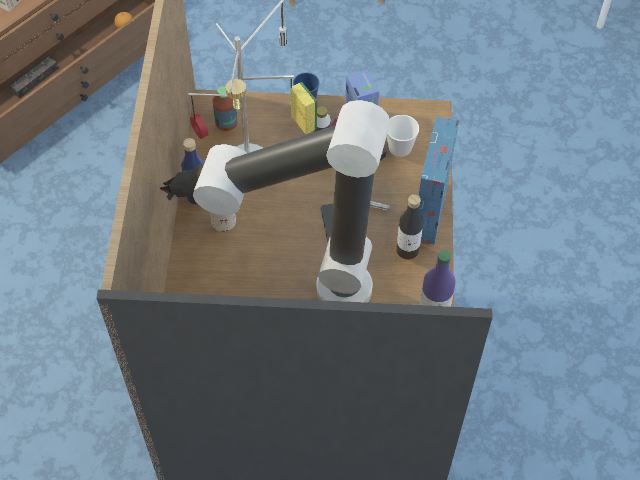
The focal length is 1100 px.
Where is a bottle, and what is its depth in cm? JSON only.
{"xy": [439, 283], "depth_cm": 257.7}
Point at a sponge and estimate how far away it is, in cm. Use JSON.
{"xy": [303, 108], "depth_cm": 267.9}
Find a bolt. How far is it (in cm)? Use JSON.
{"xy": [236, 92], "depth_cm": 252.4}
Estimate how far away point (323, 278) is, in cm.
267.5
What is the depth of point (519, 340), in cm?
376.9
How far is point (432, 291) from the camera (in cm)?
259.6
